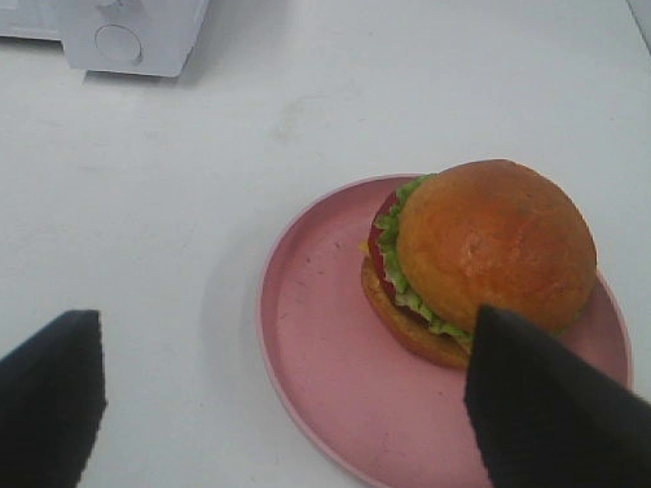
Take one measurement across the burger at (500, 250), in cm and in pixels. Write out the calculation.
Actual span ≈ 12.3 cm
Opposite edges: (367, 298), (584, 220)
Span in pixels = √((584 - 367)² + (298 - 220)²) = 231 px
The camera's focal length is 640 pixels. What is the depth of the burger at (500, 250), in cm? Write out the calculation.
Depth = focal length · actual span / span in pixels = 640 · 12.3 / 231 = 34.1 cm
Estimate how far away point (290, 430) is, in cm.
35.4
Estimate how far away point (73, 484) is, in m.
0.106
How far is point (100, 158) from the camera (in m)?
0.486
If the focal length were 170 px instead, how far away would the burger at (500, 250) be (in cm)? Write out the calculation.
Depth = focal length · actual span / span in pixels = 170 · 12.3 / 231 = 9.1 cm
